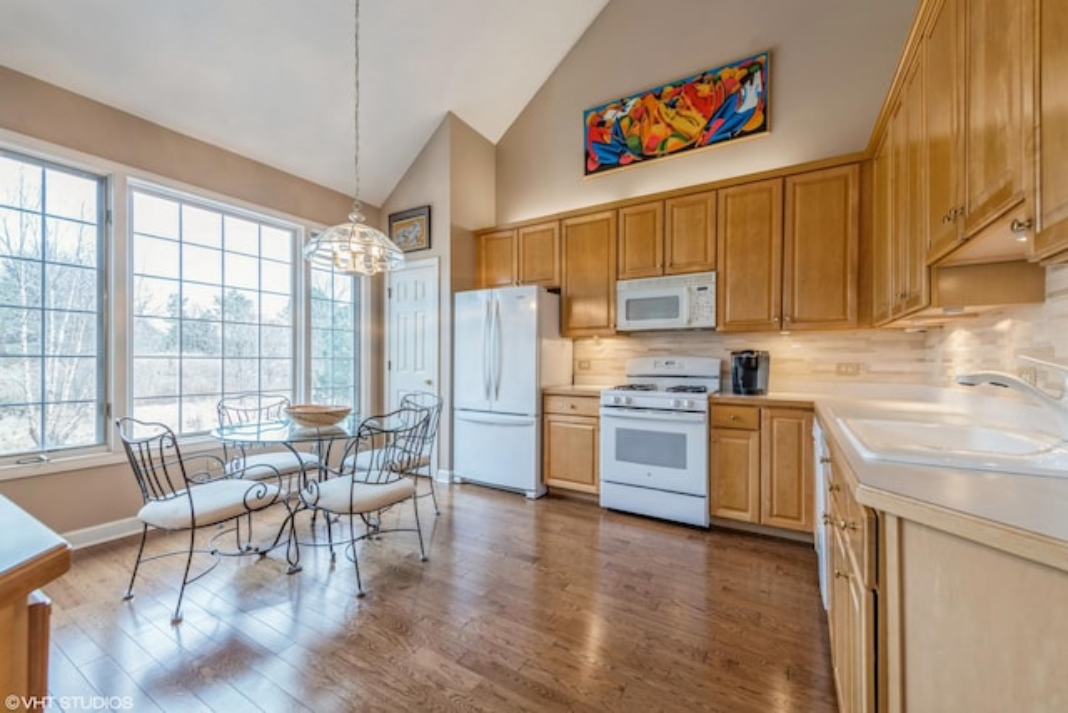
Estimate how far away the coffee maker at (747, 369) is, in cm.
313.3
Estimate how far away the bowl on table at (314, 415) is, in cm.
256.2
